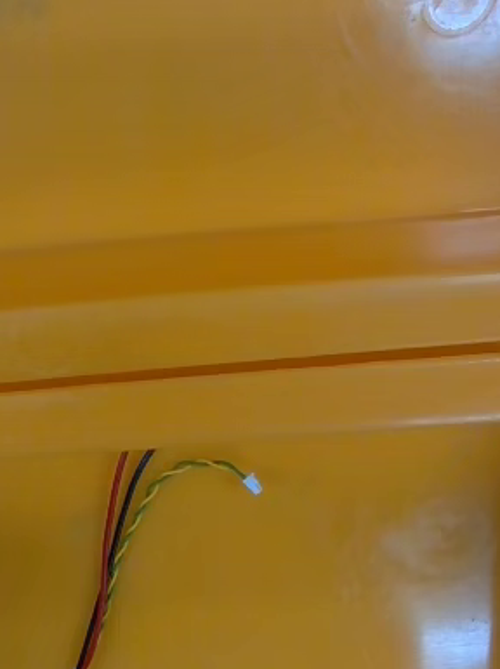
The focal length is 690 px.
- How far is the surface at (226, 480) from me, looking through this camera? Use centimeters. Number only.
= 21.6
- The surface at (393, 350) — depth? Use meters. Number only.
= 0.146
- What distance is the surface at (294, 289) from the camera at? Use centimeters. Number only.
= 13.8
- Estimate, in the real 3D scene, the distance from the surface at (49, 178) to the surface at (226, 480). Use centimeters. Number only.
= 10.5
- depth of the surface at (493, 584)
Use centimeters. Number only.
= 23.6
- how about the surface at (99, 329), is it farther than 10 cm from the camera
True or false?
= True.
